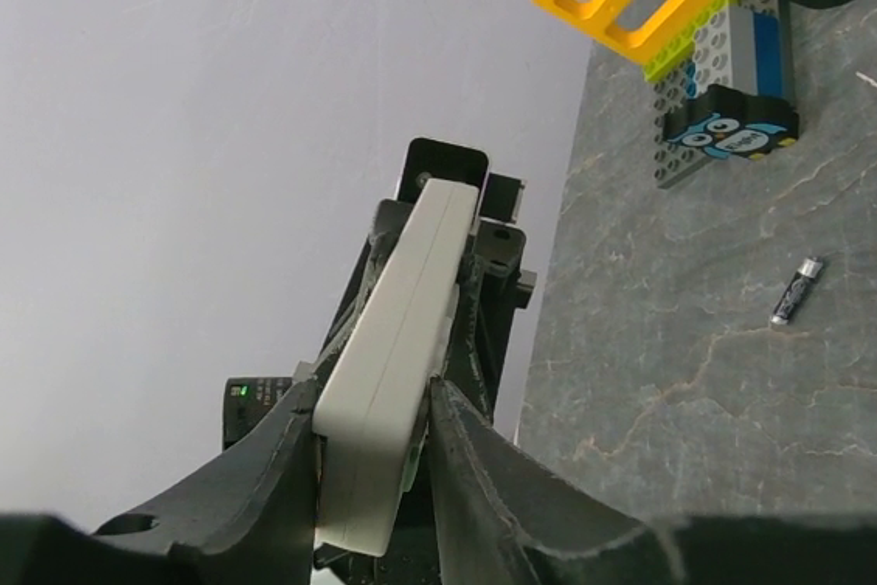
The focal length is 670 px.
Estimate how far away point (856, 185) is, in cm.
36.6
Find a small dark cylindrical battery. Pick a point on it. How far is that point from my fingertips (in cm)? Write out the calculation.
Where the fingertips would meet: at (375, 396), depth: about 14.9 cm
Small dark cylindrical battery: at (807, 273), depth: about 38.0 cm
Ahead = object depth - fingertip depth = 38.0 - 14.9 = 23.1 cm
Right of the fingertips: about 24.5 cm
Down from the fingertips: about -4.2 cm
Straight-line distance = sqrt(ahead^2 + right^2 + down^2) = sqrt(23.1^2 + 24.5^2 + (-4.2)^2) = 33.9 cm
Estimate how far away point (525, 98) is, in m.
0.741
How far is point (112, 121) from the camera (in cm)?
66.5
